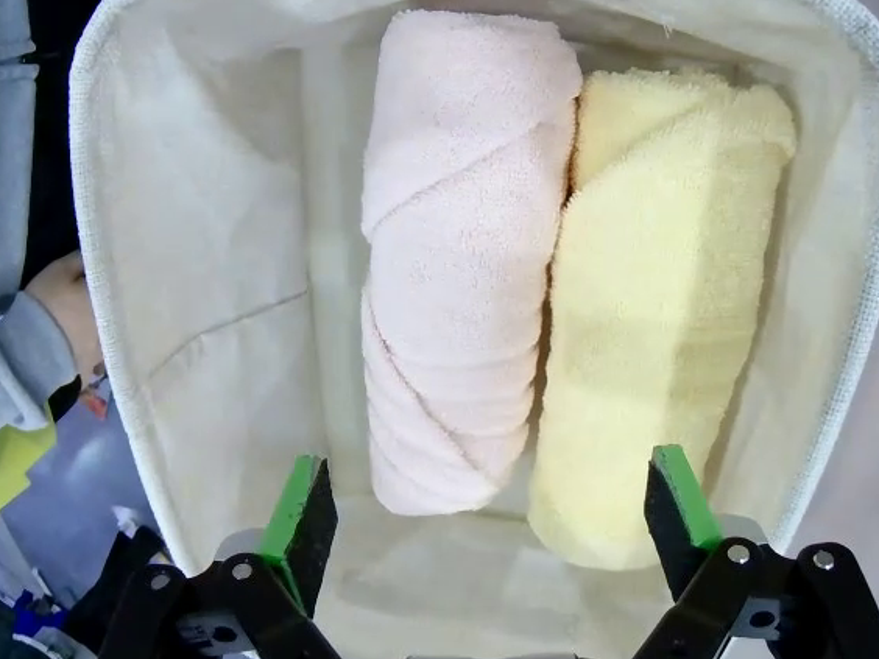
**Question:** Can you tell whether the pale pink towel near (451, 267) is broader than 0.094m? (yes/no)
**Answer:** no

